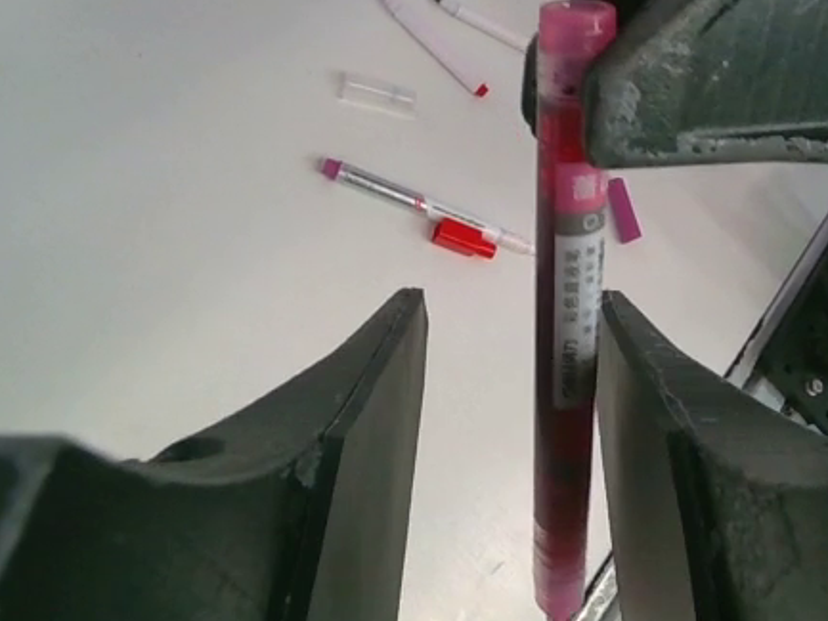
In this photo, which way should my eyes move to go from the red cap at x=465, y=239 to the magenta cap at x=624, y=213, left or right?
right
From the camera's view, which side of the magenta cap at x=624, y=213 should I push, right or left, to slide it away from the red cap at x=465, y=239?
left
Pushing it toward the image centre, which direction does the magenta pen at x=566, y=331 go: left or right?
left
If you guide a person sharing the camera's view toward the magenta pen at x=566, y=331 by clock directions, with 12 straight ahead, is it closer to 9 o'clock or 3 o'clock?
3 o'clock
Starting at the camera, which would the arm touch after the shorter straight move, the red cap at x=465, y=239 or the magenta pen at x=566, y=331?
the magenta pen
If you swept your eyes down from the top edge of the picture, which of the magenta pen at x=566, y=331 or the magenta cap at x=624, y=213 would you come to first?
the magenta cap
